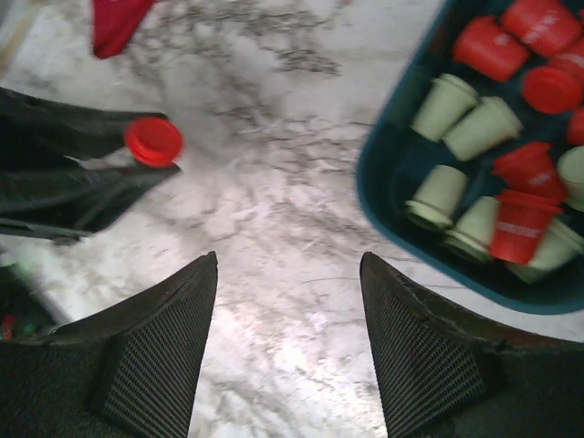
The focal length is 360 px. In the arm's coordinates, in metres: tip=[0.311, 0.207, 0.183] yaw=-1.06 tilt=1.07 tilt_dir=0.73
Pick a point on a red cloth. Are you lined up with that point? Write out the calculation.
Red cloth: at (119, 18)
Spot straight below the gripper: (364, 270)
Gap right in the image ≈ -0.280 m
Gap up in the image ≈ 0.304 m
Image right, in the arm's axes = (cos(yaw), sin(yaw)) = (cos(-1.06), sin(-1.06)) = (0.489, -0.872)
Image up, in the arm's axes = (-sin(yaw), cos(yaw)) = (0.872, 0.489)
Move = gap right · image right + gap up · image up = -0.280 · (0.489, -0.872) + 0.304 · (0.872, 0.489) = (0.128, 0.393) m
New position = tip + move = (0.311, 0.207) + (0.128, 0.393) = (0.439, 0.600) m
Length of the move = √(0.128² + 0.393²) = 0.413 m
Lined up (within 0.02 m)? 0.413 ≥ 0.02, so no
